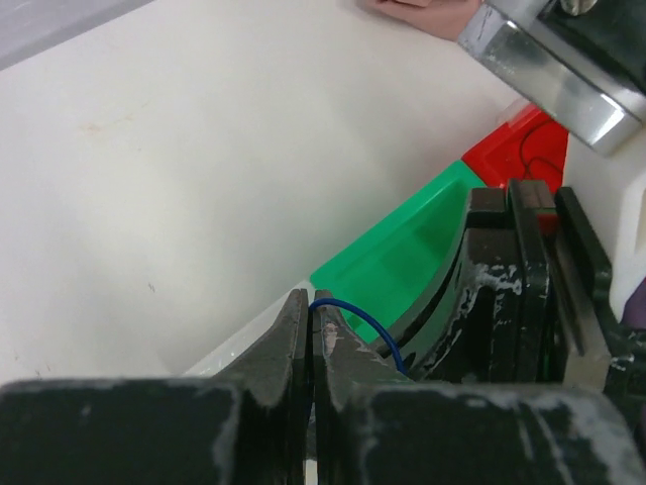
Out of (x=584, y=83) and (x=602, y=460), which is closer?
(x=602, y=460)

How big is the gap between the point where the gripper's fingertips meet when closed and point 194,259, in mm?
192

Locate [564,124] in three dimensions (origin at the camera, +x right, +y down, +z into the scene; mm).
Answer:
(47, -23, 85)

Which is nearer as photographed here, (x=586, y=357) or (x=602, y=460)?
(x=602, y=460)

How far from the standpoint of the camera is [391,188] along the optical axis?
1.130ft

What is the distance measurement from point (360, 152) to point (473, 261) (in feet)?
0.87

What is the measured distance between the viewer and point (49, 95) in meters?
0.35

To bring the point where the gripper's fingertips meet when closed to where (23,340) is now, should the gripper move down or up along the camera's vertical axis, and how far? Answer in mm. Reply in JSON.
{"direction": "down", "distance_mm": 48}

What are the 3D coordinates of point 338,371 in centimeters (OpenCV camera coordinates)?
(0.3, 2.4, 8.0)

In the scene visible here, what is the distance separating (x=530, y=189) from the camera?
12.5 cm

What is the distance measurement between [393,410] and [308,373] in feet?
0.18

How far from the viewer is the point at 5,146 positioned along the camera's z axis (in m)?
0.33

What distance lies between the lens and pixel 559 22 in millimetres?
76

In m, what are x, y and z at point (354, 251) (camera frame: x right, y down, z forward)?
(0.018, 0.005, 0.247)

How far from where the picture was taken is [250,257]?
32.2 centimetres

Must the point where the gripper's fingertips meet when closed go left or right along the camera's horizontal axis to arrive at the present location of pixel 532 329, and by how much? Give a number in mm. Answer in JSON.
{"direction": "right", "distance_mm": 50}

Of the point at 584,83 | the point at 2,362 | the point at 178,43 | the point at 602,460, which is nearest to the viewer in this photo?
the point at 602,460

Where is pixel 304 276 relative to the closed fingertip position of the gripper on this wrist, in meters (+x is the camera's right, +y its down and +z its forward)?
(-0.010, 0.006, 0.171)

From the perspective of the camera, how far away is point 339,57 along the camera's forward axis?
1.234 feet

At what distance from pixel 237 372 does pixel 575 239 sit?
0.269 feet

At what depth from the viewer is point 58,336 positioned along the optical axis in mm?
297

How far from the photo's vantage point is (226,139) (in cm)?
34.7

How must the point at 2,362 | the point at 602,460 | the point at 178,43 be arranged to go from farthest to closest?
the point at 178,43, the point at 2,362, the point at 602,460

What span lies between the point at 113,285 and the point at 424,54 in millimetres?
317

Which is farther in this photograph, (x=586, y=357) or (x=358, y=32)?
(x=358, y=32)

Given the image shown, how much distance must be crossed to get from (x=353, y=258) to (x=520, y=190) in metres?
0.13

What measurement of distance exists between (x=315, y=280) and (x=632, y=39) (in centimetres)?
18.4
